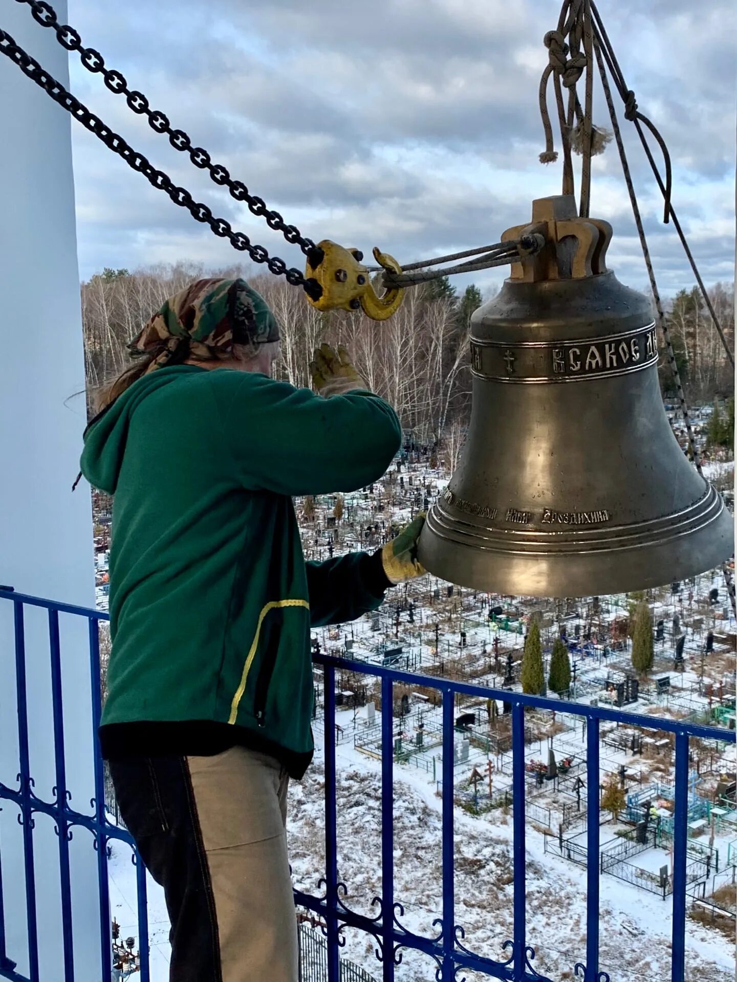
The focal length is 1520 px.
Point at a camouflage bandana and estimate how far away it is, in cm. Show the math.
Pixel: (207, 322)
Opposite edges: (128, 346), (267, 307)
Size in the image = √((267 − 128)² + (346 − 307)²) = 144 px
Real size ≈ 26.6 cm
Distance = focal length × real size ÷ size in the image = 1520 × 26.6 ÷ 144 = 280.8 cm
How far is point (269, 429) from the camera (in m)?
2.60
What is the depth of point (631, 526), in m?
2.36
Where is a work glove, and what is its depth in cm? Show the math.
Pixel: (404, 553)
Opposite edges: (394, 584), (420, 512)
Size in the image = √((420 − 394)² + (584 − 512)²) = 77 px
Real size ≈ 14.5 cm
Distance = focal length × real size ÷ size in the image = 1520 × 14.5 ÷ 77 = 286.2 cm
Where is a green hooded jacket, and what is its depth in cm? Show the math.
Pixel: (226, 557)
Opposite edges: (196, 754), (253, 374)
Size in the image = √((253 − 196)² + (754 − 374)²) = 384 px
Real size ≈ 67.1 cm
Distance = focal length × real size ÷ size in the image = 1520 × 67.1 ÷ 384 = 265.6 cm
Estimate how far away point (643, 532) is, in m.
2.36
